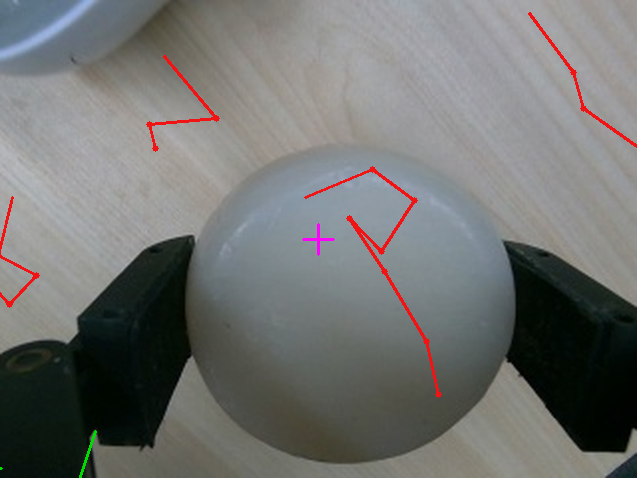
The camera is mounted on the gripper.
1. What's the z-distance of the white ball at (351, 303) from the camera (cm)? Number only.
7.5
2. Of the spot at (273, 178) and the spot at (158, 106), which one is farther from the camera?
spot at (158, 106)
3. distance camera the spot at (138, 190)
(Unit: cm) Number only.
16.0
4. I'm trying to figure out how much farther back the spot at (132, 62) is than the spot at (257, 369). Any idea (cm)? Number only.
7.4
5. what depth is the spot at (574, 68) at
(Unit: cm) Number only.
16.5
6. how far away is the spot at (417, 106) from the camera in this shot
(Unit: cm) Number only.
16.3
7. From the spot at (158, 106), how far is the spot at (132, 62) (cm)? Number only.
1.7
